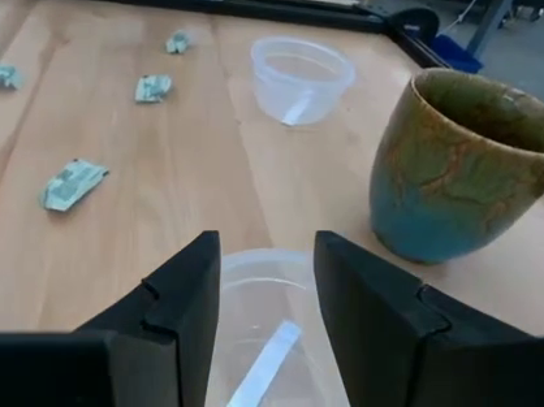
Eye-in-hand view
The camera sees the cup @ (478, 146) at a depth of 22.1 centimetres.
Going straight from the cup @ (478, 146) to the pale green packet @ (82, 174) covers 25.1 centimetres.
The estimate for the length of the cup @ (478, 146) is 13.3 centimetres.
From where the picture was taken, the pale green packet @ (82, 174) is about 30.5 centimetres away.
